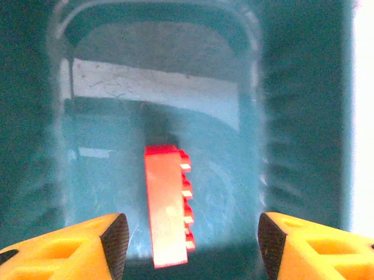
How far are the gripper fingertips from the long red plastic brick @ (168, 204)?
The long red plastic brick @ (168, 204) is 3.1 cm away.

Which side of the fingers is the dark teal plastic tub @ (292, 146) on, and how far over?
From here, 6.0 cm right.

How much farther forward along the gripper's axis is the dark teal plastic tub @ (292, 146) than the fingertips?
About 5.2 cm along the axis.

